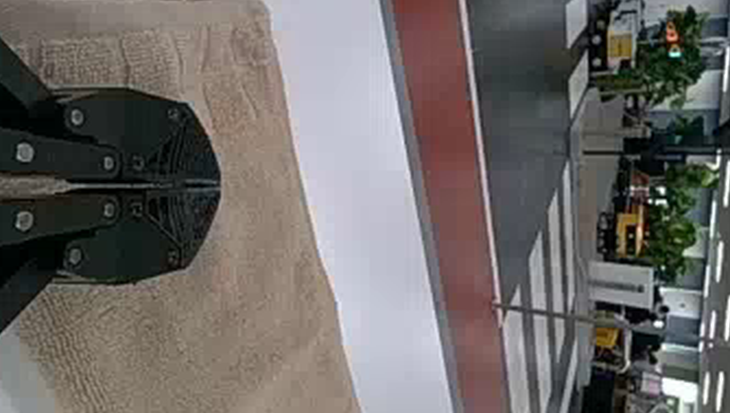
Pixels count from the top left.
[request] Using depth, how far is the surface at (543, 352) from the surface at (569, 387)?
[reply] 2.18 meters.
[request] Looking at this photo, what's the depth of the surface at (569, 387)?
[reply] 6.85 meters.
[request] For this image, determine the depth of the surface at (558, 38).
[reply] 5.41 meters.
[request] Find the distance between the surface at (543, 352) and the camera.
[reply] 5.21 meters.
